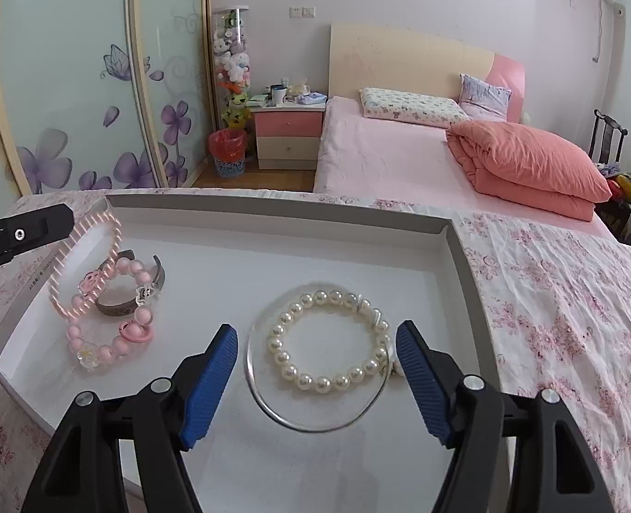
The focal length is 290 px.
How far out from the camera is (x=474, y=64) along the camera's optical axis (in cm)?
144.3

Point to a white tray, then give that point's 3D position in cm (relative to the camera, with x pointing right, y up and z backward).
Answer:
(457, 249), at (10.1, 0.5, -18.6)

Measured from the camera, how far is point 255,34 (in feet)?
5.019

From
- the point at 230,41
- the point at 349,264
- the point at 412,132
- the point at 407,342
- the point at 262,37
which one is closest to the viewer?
the point at 407,342

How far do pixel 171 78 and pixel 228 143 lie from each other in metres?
0.582

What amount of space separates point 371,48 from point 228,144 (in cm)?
115.2

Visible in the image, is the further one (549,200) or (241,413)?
(549,200)

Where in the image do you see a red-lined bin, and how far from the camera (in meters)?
(228, 151), 1.693 meters

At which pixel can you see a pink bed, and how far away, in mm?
(388, 151), 1119 mm

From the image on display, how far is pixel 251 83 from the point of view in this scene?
178.2 cm

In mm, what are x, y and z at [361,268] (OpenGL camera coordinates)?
(34, -9, -209)

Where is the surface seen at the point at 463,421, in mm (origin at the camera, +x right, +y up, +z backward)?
(40, -45, -60)

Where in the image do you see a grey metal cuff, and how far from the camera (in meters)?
(123,307), 0.165 meters

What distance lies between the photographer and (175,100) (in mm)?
1387

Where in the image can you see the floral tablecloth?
(572, 323)

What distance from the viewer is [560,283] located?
7.81 inches

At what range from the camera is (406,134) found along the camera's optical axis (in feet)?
4.201

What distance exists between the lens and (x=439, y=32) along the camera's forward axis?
54.47 inches

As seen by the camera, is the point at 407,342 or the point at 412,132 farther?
the point at 412,132

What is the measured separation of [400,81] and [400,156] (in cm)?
97.9

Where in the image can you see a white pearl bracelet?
[331,342]

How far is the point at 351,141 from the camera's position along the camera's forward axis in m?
1.187

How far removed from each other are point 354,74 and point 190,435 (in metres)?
2.047
